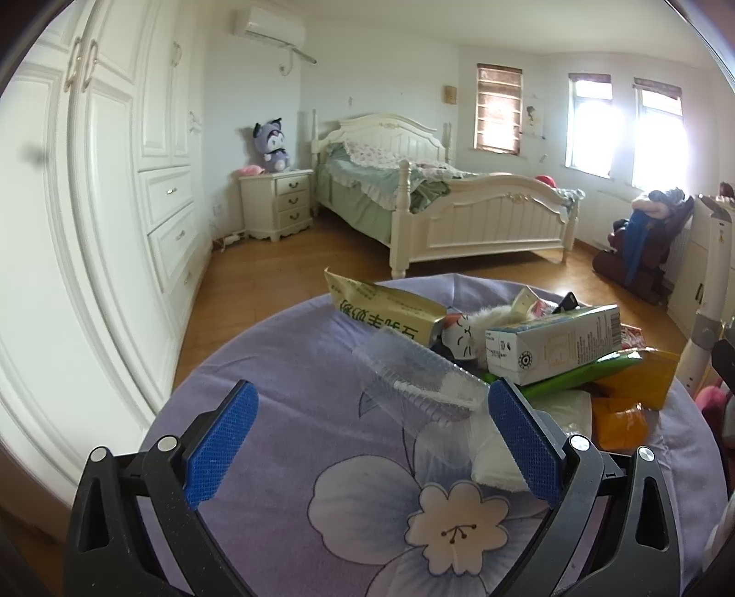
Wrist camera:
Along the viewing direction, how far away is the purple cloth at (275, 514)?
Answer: 5.1 in.
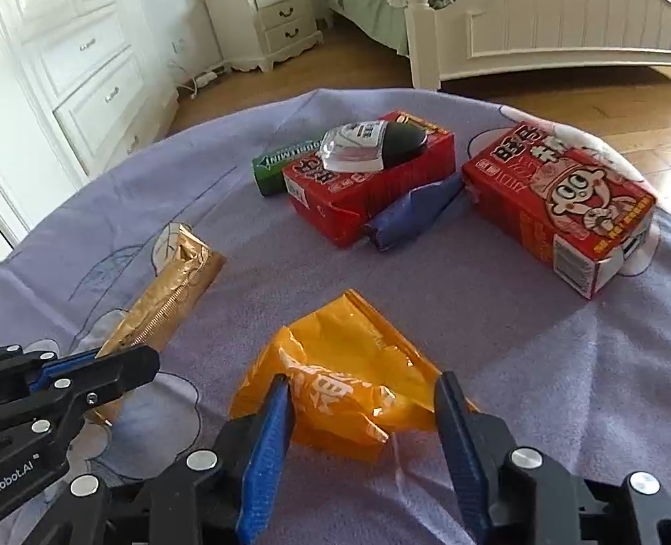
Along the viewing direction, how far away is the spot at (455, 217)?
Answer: 7.9 in.
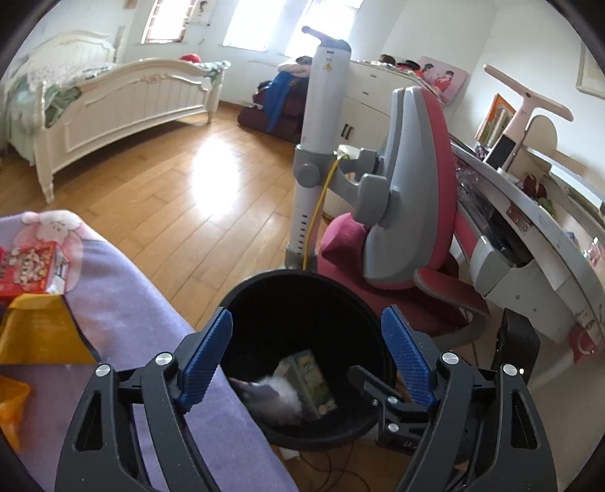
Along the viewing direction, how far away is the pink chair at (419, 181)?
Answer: 12.1 in.
